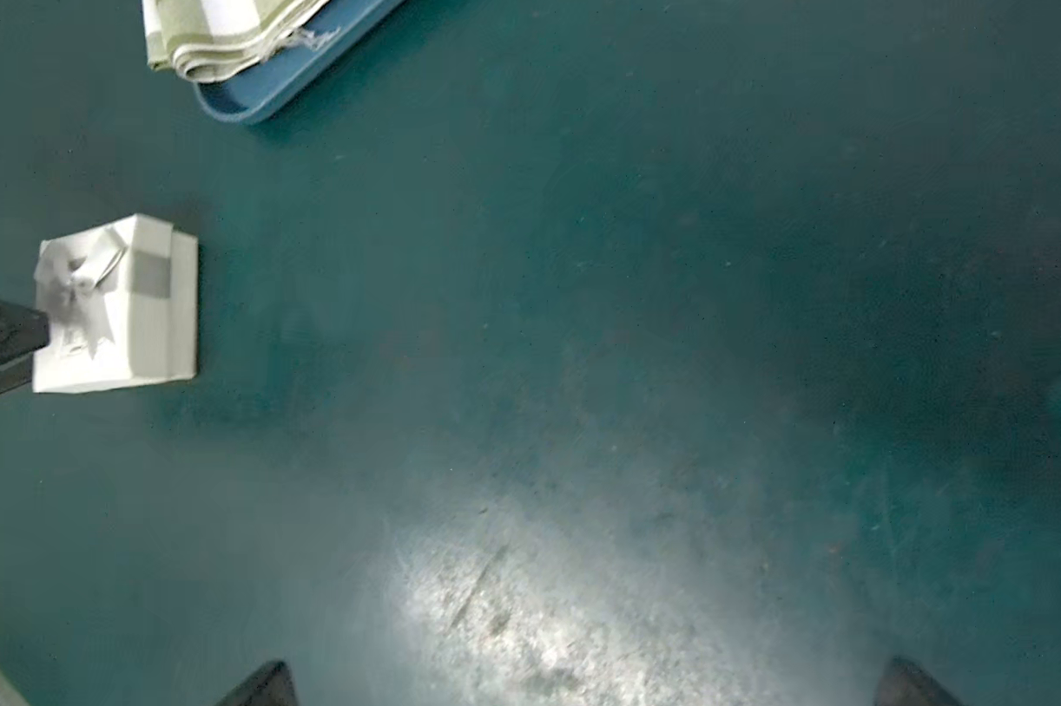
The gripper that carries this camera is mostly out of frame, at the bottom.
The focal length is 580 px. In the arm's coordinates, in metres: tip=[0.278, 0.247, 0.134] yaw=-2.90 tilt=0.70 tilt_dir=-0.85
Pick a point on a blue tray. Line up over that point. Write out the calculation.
Blue tray: pixel (244, 98)
Where the gripper would land: (701, 571)
Gap right in the picture ≈ -0.230 m
Gap up in the picture ≈ 0.210 m
Picture right, in the arm's axes = (cos(yaw), sin(yaw)) = (cos(-2.90), sin(-2.90)) = (-0.971, -0.239)
Picture up, in the arm's axes = (-sin(yaw), cos(yaw)) = (0.239, -0.971)
Move = gap right × picture right + gap up × picture up = -0.230 × (-0.971, -0.239) + 0.210 × (0.239, -0.971) = (0.274, -0.149) m
New position = tip + move = (0.278, 0.247) + (0.274, -0.149) = (0.552, 0.098) m
Length of the move = √(0.274² + (-0.149)²) = 0.312 m
Already lined up (within 0.02 m)? 0.312 ≥ 0.02, so no
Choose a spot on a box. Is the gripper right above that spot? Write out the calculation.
Box: pixel (111, 275)
Where the gripper would land: (701, 571)
Gap right in the picture ≈ -0.267 m
Gap up in the picture ≈ 0.115 m
Picture right, in the arm's axes = (cos(yaw), sin(yaw)) = (cos(-2.90), sin(-2.90)) = (-0.971, -0.239)
Picture up, in the arm's axes = (-sin(yaw), cos(yaw)) = (0.239, -0.971)
Move = gap right × picture right + gap up × picture up = -0.267 × (-0.971, -0.239) + 0.115 × (0.239, -0.971) = (0.287, -0.048) m
New position = tip + move = (0.278, 0.247) + (0.287, -0.048) = (0.565, 0.199) m
Length of the move = √(0.287² + (-0.048)²) = 0.291 m
Lined up (within 0.02 m)? 0.291 ≥ 0.02, so no
